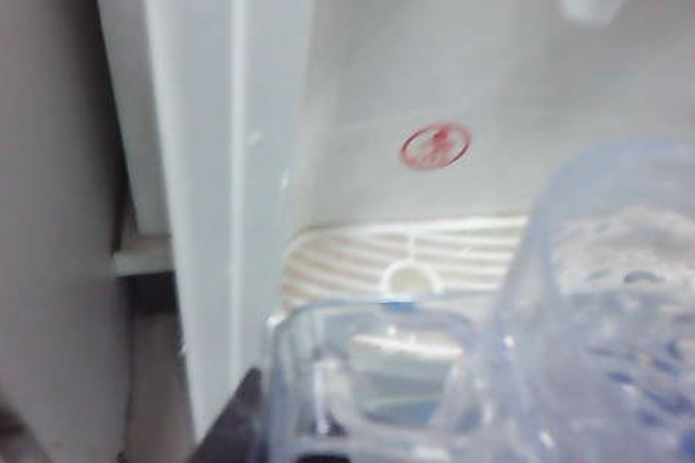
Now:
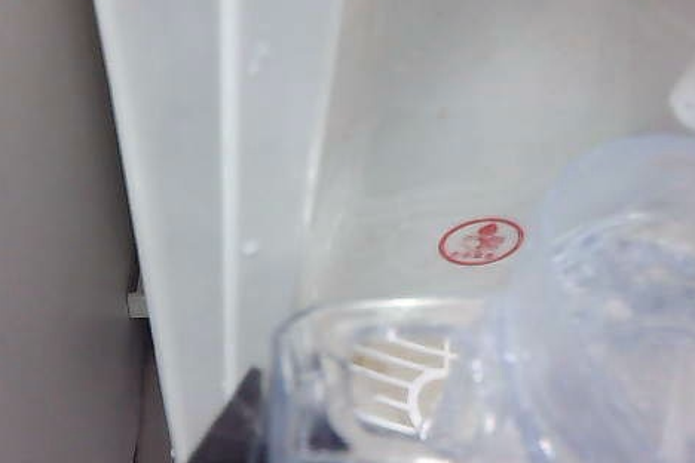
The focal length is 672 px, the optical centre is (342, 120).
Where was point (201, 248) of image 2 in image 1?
[215, 142]
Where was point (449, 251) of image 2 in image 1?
[409, 157]
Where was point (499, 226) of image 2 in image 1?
[450, 131]
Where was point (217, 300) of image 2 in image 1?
[227, 189]
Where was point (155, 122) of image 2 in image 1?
[182, 34]
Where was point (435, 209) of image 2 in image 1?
[397, 119]
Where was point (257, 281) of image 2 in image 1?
[259, 170]
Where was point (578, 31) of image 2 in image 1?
out of view
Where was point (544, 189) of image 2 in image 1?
[484, 96]
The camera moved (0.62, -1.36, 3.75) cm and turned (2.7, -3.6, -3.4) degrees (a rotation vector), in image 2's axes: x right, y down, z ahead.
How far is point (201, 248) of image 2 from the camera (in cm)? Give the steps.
Same point in image 1: (215, 142)
Lens distortion: small
With the camera's turn undone = (215, 142) rotated by (-2.7, 3.6, 3.4) degrees = (256, 167)
Parallax in y = 167 - 248 = -81 px
Pixels from centre = 167 - 120 = 47 px
Depth = (focal length * move down - pixels from centre * move ahead) / parallax = (672 * (-1.36) - 47 * 3.75) / (-81) = (-913.92 - 176.25) / (-81) = -1090.17 / (-81) = 13.5 cm
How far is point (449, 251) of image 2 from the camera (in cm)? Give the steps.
Same point in image 1: (409, 157)
Lens distortion: small
With the camera's turn undone = (409, 157) rotated by (-2.7, 3.6, 3.4) degrees = (449, 195)
Parallax in y = 195 - 251 = -56 px
Pixels from centre = 195 - 120 = 75 px
Depth = (focal length * move down - pixels from centre * move ahead) / parallax = (672 * (-1.36) - 75 * 3.75) / (-56) = (-913.92 - 281.25) / (-56) = -1195.17 / (-56) = 21.3 cm
